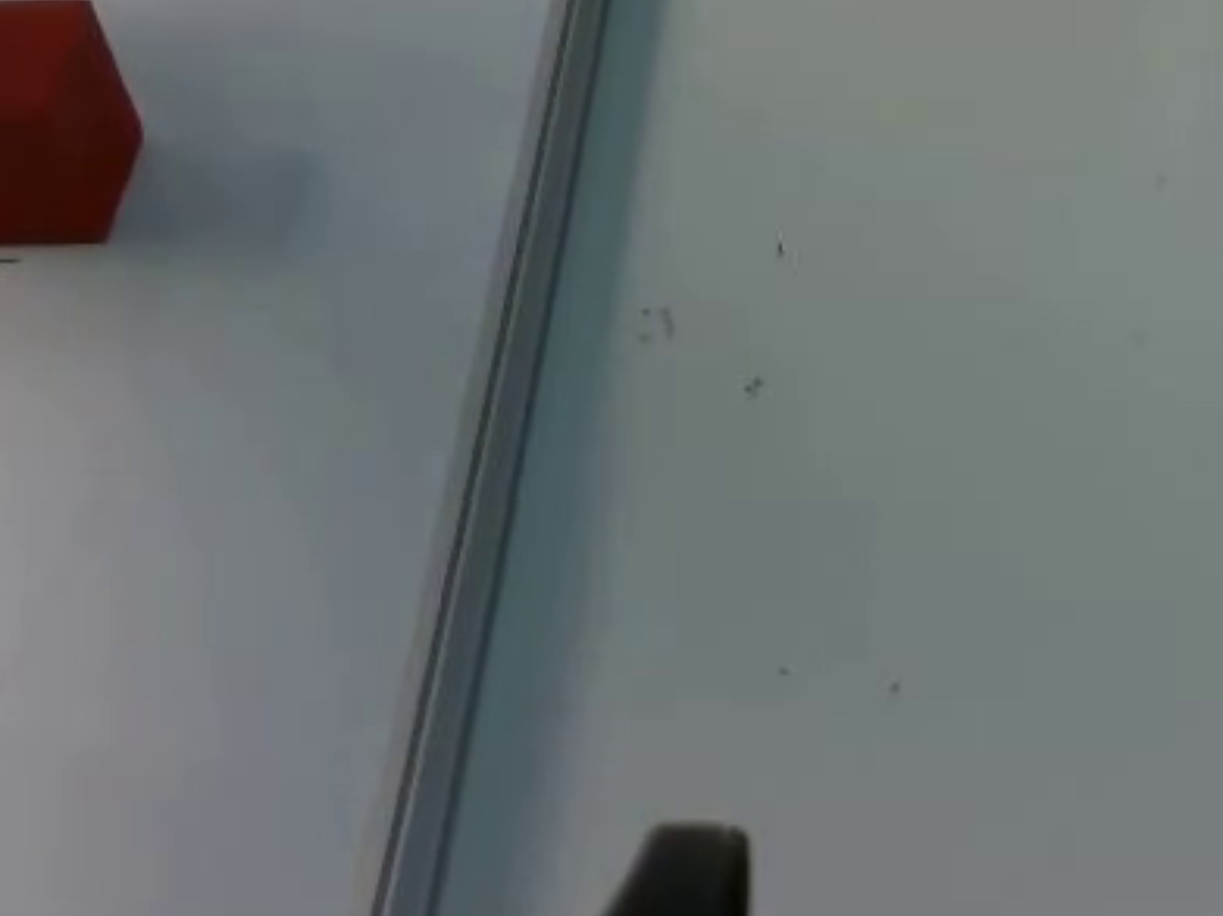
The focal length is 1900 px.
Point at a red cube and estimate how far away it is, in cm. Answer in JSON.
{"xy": [4, 120], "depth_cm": 51.0}
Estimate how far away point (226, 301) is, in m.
0.533
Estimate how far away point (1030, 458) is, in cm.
49.6
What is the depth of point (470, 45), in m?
0.601
